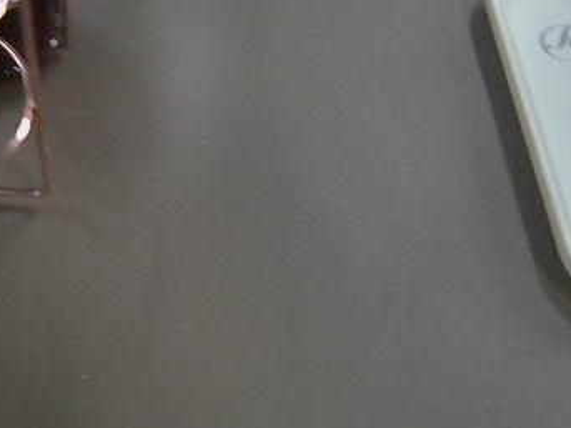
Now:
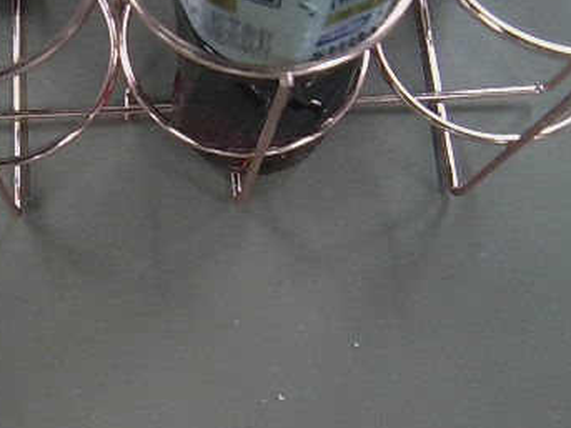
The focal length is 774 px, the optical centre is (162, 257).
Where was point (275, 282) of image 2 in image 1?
out of view
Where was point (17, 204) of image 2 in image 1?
out of view
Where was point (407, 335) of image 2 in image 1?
out of view
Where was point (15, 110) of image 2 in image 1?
out of view
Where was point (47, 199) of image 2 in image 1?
out of view
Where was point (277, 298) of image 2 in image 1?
out of view
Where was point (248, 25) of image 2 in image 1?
out of view
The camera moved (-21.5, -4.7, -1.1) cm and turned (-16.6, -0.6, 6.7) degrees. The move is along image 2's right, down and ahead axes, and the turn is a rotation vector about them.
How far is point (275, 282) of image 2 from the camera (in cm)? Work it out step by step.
Match in image 1: out of view, so can't triangulate
Depth by eye ≈ 31.0 cm
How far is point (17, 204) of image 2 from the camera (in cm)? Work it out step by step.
Match in image 1: out of view, so can't triangulate
Depth by eye ≈ 31.3 cm
